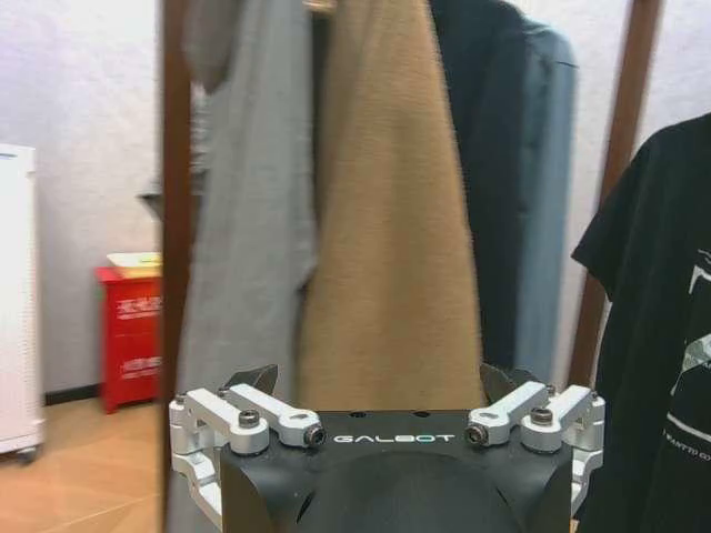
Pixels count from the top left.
Prompt: does the camera sit more than 0.1 m from point <260, 113>
True or false?
Response: true

Prompt: How far from the camera would you say point <201, 453> is?
Response: 0.151 m

Prompt: So how far away from us is point <286, 385> in this picture?
Response: 0.314 m

Prompt: Distance of point <439, 292> from the lens?
Response: 0.315 m

Prompt: Please estimate how far point <286, 385> lies from point <439, 292>.
Response: 0.129 m

Prompt: Has point <442, 283> got more than 0.73 m of space between it and the camera? True or false?
Response: false

Prompt: Find the distance between point <443, 241> and the camera.
Response: 0.314 m

